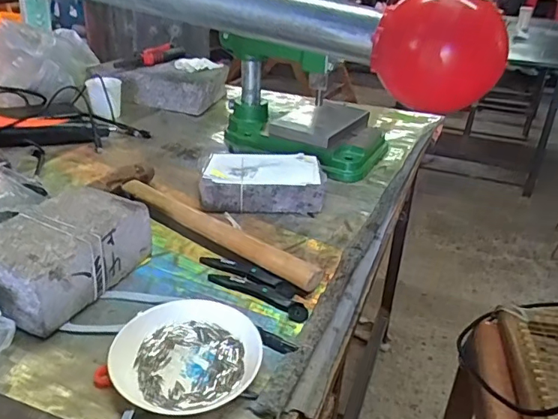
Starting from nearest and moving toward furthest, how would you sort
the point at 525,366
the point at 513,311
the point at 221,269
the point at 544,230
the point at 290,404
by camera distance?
the point at 290,404
the point at 221,269
the point at 525,366
the point at 513,311
the point at 544,230

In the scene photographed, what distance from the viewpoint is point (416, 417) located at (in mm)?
1011

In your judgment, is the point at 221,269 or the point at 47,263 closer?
the point at 47,263

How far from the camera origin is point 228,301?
1.598 ft

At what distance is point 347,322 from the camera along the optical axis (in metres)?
0.477

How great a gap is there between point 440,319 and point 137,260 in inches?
36.43

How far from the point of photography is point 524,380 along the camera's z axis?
56.9 centimetres

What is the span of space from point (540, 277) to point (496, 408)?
3.030 ft

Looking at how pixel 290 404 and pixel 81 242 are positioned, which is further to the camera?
pixel 81 242

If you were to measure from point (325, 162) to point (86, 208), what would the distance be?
1.088 feet

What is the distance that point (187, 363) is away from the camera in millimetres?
414

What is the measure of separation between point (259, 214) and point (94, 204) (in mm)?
198

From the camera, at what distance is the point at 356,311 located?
0.504 metres

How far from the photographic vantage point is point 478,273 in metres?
1.378

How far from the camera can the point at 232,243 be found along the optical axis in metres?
0.543

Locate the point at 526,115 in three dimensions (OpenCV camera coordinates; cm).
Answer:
(97.5, -37.1, 200.7)

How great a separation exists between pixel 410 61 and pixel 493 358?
0.591 metres

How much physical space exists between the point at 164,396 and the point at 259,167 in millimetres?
327

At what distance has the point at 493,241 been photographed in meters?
1.492

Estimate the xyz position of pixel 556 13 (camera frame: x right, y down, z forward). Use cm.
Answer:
(123.6, -87.1, 226.7)

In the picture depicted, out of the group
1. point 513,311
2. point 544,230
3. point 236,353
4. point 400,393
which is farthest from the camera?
point 544,230

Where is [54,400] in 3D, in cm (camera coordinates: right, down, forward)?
(-17.0, 14.5, 38.6)
